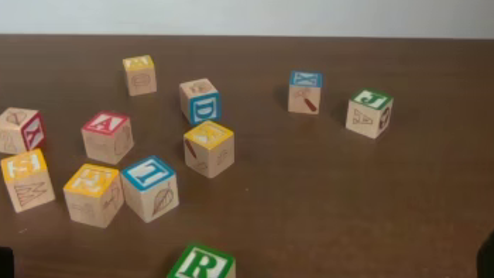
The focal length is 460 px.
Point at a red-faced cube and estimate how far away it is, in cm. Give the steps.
Pixel: (106, 130)
Endpoints: (85, 141), (131, 133)
Size in the image = √((131 - 85)² + (141 - 133)²) = 47 px
True size ≈ 3.9 cm
Depth = focal length · true size / size in the image = 460 · 3.9 / 47 = 38.2 cm
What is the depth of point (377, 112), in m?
0.408
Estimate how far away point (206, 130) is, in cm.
37.6
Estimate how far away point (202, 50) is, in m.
0.597
